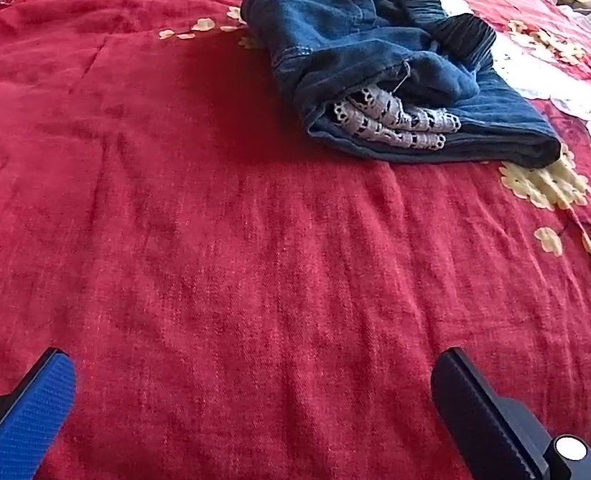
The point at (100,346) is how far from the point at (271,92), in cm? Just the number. 18.7
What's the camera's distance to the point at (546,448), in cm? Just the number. 6.9
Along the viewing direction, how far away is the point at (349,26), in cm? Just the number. 26.7
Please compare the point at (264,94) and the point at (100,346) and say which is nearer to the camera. point at (100,346)
